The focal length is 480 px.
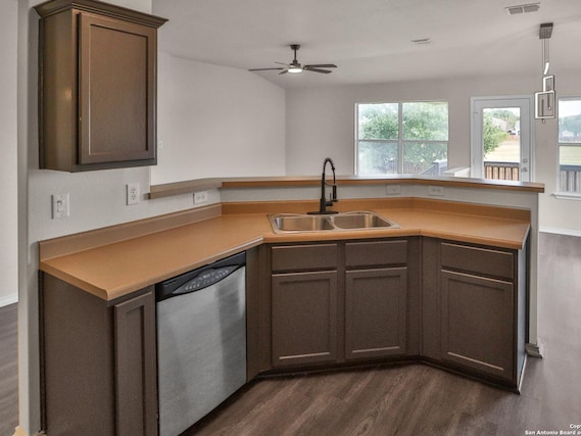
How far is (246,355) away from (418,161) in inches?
261

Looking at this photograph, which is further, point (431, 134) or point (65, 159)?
point (431, 134)

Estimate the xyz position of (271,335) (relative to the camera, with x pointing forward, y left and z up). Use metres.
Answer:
(2.57, 0.11, -0.64)

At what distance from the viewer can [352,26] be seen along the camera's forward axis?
494 cm

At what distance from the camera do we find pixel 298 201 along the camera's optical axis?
323 centimetres

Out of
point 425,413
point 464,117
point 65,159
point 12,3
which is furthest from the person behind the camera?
point 464,117

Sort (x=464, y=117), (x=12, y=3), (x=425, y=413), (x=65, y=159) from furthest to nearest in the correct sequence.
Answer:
1. (x=464, y=117)
2. (x=12, y=3)
3. (x=425, y=413)
4. (x=65, y=159)

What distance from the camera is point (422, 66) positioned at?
280 inches

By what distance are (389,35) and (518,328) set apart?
3870 mm

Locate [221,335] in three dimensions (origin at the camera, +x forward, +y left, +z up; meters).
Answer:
(2.24, 0.33, -0.55)

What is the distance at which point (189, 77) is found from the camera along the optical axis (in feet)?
22.0

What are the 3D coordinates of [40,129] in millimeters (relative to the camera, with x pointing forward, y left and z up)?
(2015, 1065, 378)

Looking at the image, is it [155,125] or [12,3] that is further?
[12,3]

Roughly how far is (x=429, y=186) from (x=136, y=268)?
2.15m

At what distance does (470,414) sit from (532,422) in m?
0.27

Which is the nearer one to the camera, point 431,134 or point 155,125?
point 155,125

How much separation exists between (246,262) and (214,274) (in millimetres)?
272

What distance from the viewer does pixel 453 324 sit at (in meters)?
2.63

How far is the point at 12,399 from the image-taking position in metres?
2.46

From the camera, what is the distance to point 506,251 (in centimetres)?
240

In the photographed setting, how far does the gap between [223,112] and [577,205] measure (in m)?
5.39

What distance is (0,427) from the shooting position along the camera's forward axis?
2.23 m

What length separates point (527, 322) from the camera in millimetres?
2889
